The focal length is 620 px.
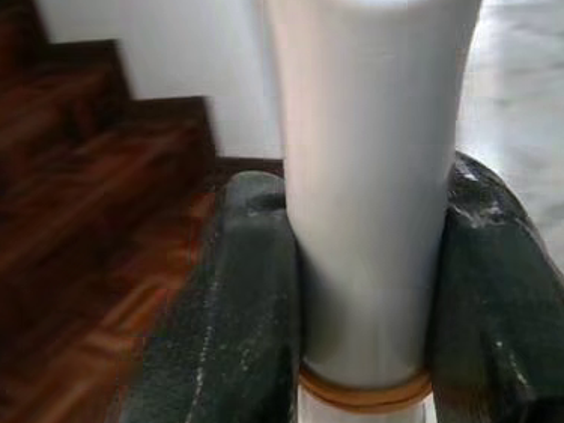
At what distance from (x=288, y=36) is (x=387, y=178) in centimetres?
1.9

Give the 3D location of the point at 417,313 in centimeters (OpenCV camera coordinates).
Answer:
(1.8, 1.4, 8.4)

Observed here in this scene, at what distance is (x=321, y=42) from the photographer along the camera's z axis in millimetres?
61

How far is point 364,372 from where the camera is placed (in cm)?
8.7

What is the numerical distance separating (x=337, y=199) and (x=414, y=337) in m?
0.027

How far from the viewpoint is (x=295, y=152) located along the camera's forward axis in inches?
2.88

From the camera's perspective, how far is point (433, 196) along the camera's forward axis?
72 millimetres

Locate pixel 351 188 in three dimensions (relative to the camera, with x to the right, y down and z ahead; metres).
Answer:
(0.008, -0.003, 0.070)

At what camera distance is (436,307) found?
0.279 feet

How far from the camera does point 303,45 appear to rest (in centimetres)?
6.2

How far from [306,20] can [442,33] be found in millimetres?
15

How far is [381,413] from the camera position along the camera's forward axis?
92mm

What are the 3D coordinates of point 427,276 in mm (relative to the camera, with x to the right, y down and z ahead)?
(19, 8, 80)

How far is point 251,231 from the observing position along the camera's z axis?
0.075 m

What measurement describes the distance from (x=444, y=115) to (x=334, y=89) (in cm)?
1.5

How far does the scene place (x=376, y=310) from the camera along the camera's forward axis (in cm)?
8.0
